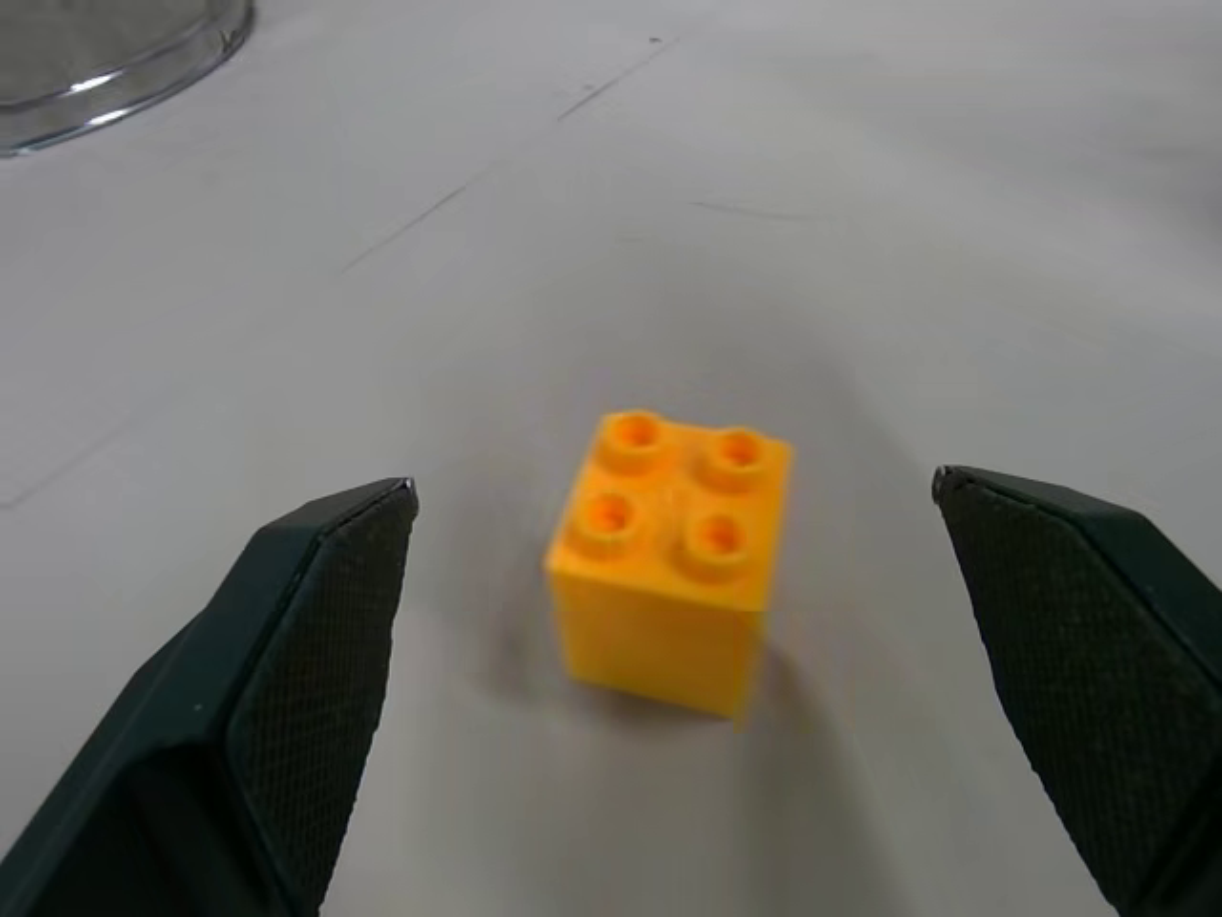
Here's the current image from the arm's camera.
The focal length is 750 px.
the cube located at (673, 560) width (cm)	3
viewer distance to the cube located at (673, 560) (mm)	107
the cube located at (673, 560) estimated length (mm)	46
